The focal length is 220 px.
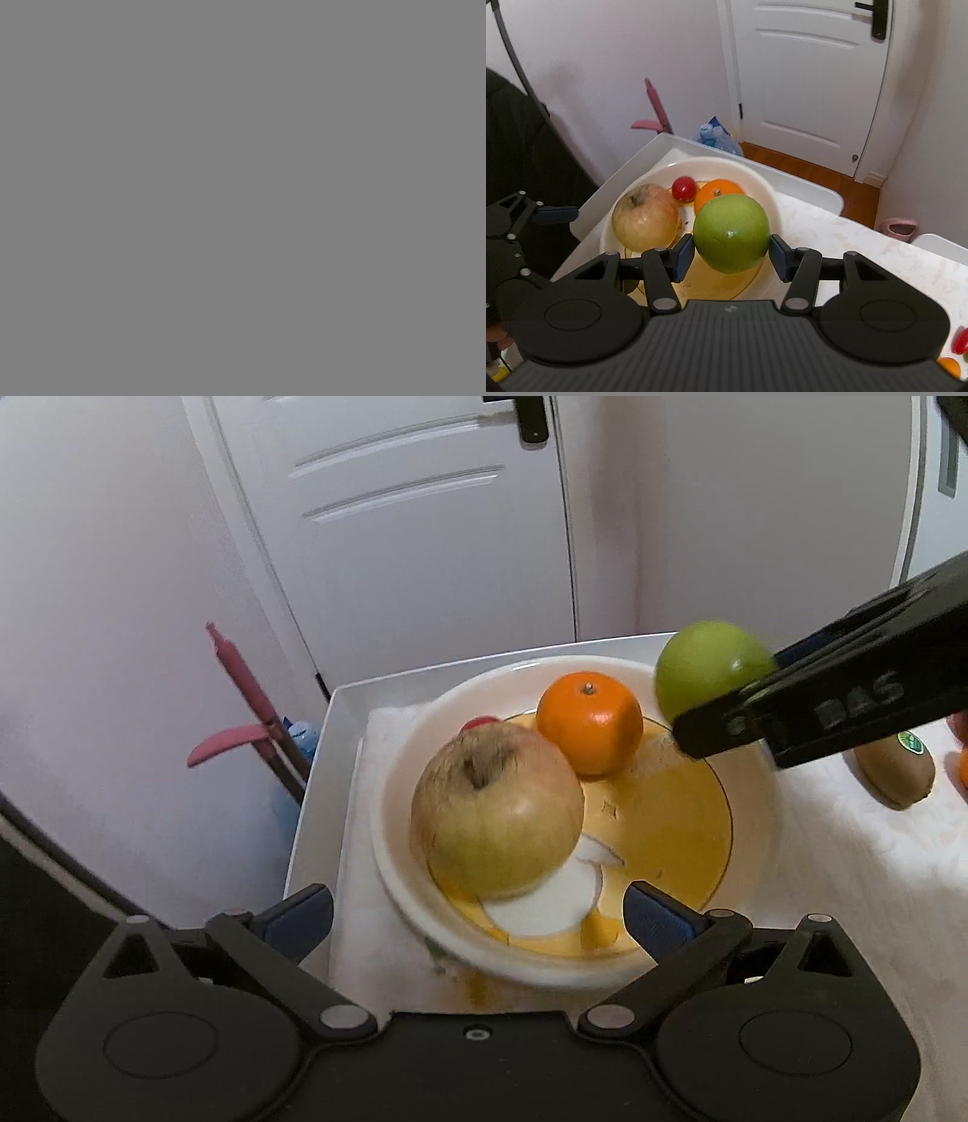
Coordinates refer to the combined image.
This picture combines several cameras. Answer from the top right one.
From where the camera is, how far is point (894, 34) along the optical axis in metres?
0.553

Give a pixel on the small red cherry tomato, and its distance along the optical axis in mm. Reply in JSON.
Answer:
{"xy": [683, 188], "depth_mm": 258}

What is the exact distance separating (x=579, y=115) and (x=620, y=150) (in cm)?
23.3

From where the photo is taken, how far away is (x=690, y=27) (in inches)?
31.89

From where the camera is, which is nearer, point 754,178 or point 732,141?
point 754,178

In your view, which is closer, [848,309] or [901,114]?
[848,309]

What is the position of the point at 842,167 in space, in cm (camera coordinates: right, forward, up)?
(66.7, 121.7, 10.9)

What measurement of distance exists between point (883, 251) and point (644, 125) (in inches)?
20.83

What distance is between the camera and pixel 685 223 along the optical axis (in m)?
0.255

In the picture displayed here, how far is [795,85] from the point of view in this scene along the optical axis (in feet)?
3.338

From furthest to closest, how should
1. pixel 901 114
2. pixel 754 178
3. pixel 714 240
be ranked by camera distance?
pixel 901 114 > pixel 754 178 > pixel 714 240

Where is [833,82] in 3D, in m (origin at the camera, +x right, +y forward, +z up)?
(0.483, 0.894, 0.480)

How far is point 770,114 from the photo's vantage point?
1243 millimetres

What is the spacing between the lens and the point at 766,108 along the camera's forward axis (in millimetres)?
1224

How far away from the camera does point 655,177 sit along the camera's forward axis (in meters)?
0.277

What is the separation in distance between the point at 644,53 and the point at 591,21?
0.854ft

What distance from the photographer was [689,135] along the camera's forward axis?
3.643 feet

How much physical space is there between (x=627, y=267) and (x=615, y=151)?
794mm
